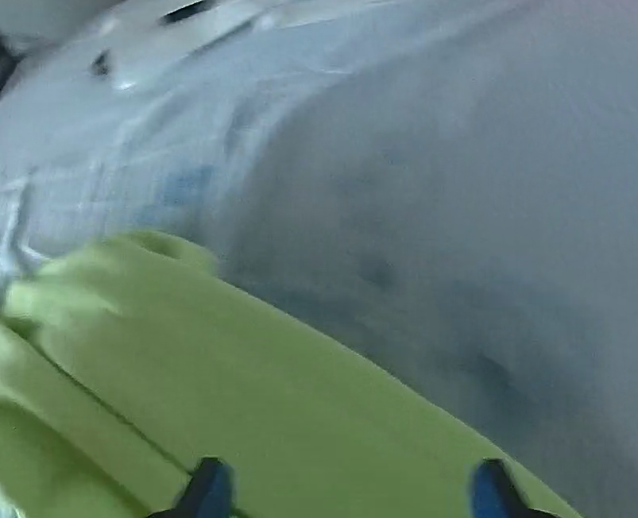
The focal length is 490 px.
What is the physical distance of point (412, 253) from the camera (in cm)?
24.5

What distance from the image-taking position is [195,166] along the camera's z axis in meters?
0.326

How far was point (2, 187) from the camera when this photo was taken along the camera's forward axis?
1.357ft

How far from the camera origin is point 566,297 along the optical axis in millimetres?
211

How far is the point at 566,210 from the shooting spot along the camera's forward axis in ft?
0.767

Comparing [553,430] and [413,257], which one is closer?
[553,430]

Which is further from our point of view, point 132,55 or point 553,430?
point 132,55

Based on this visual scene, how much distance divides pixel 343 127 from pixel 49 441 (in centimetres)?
24.2

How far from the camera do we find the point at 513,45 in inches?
12.13

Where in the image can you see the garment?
(284,457)

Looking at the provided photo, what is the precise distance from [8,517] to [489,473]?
0.965 feet

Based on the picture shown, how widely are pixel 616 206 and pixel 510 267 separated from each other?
7.3 centimetres

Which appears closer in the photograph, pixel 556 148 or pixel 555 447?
pixel 555 447

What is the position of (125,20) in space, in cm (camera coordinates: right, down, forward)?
(-22.2, -27.9, 48.9)

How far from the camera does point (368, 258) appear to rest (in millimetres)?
251

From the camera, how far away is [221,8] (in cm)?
43.4

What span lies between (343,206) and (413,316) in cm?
7.8

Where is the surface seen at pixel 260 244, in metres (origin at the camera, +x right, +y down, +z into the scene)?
(-0.033, -0.009, 0.275)
